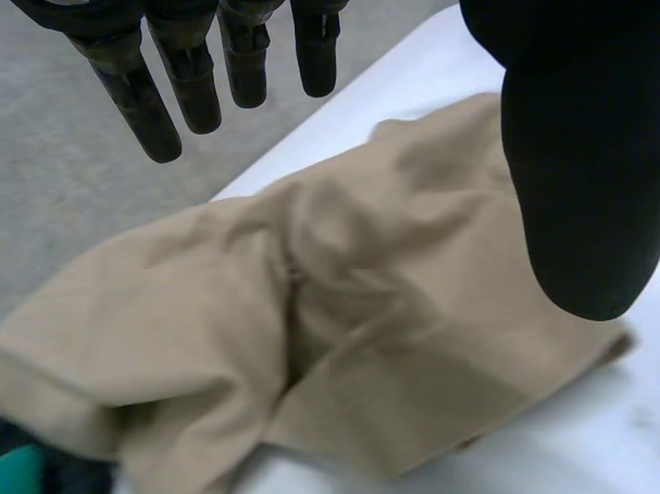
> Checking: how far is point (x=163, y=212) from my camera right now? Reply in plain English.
The camera is separated from point (x=163, y=212) by 0.697 meters.
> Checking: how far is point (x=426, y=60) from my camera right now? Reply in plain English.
The camera is separated from point (x=426, y=60) by 0.671 meters.
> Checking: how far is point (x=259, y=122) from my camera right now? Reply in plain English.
The camera is separated from point (x=259, y=122) by 0.761 meters.
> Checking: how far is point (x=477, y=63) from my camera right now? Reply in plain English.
The camera is separated from point (x=477, y=63) by 0.550 meters.
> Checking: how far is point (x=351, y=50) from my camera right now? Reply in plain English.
The camera is separated from point (x=351, y=50) by 0.835 meters.
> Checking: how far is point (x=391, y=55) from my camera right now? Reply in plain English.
The camera is separated from point (x=391, y=55) by 0.808 meters.
